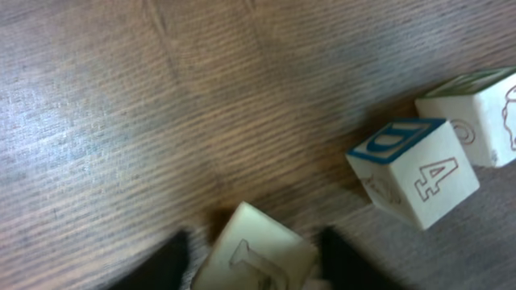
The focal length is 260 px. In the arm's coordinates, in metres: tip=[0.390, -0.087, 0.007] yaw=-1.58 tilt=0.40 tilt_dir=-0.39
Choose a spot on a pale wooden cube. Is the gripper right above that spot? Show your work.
Pale wooden cube: at (262, 258)
Spot straight below the gripper: (255, 238)
Error right in the image ≈ 0.001 m
Error up in the image ≈ -0.003 m
Image right, in the arm's axes = (cos(yaw), sin(yaw)) = (cos(-1.58), sin(-1.58)) = (-0.009, -1.000)
Image up, in the arm's axes = (-sin(yaw), cos(yaw)) = (1.000, -0.009)
Move = error right × image right + error up × image up = 0.001 × (-0.009, -1.000) + (-0.003) × (1.000, -0.009) = (-0.003, -0.001) m
New position = tip + move = (0.390, -0.087) + (-0.003, -0.001) = (0.387, -0.088) m
Distance to move = √((-0.003)² + (-0.001)²) = 0.003 m
Lined up (within 0.02 m)? 0.003 < 0.02, so yes
